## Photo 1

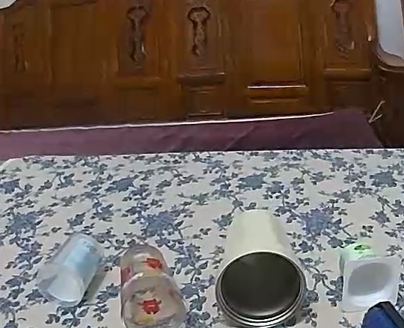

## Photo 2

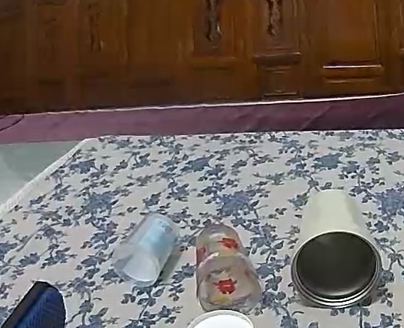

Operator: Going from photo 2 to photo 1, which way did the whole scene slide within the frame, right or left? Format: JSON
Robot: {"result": "left"}
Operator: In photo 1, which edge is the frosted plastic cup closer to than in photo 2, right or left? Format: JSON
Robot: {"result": "left"}
